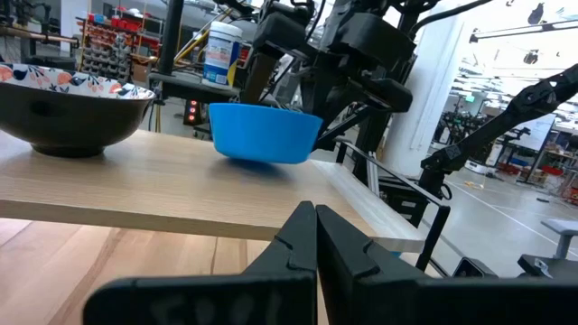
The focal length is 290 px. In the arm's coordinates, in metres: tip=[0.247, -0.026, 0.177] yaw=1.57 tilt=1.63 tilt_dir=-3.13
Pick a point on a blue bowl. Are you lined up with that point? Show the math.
Blue bowl: pixel (265, 134)
Spot straight below the gripper: below the image
Gap right in the image ≈ -0.033 m
Gap up in the image ≈ 0.159 m
Image right, in the arm's axes = (cos(yaw), sin(yaw)) = (cos(1.57), sin(1.57)) = (0.001, 1.000)
Image up, in the arm's axes = (-sin(yaw), cos(yaw)) = (-1.000, 0.001)
Move = gap right × image right + gap up × image up = -0.033 × (0.001, 1.000) + 0.159 × (-1.000, 0.001) = (-0.159, -0.033) m
Target = tip + move = (0.247, -0.026) + (-0.159, -0.033) = (0.088, -0.059) m
Distance to move = √((-0.159)² + (-0.033)²) = 0.162 m
Lined up (within 0.02 m)? 0.162 ≥ 0.02, so no
